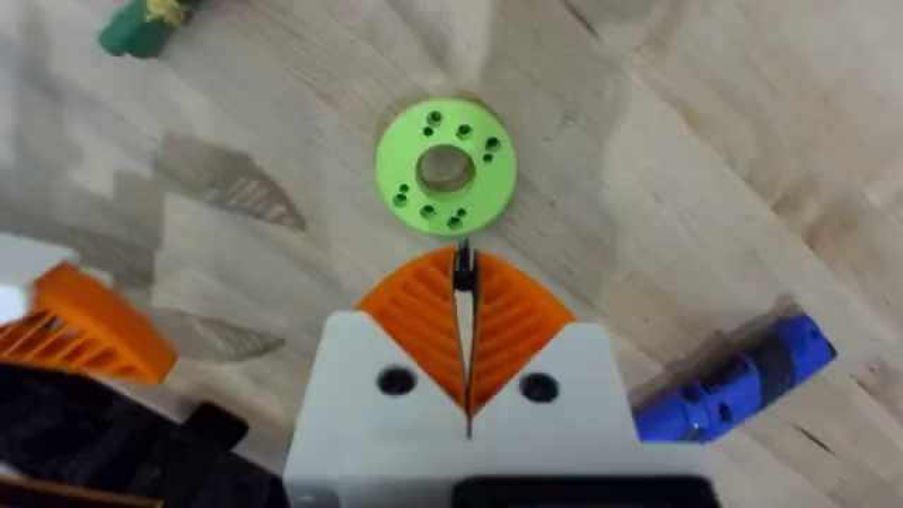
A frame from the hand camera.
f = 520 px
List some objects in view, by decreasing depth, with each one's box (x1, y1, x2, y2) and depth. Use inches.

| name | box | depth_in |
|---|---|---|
| green ring with holes | [375, 97, 516, 236] | 12.3 |
| dark green object | [99, 0, 203, 59] | 11.0 |

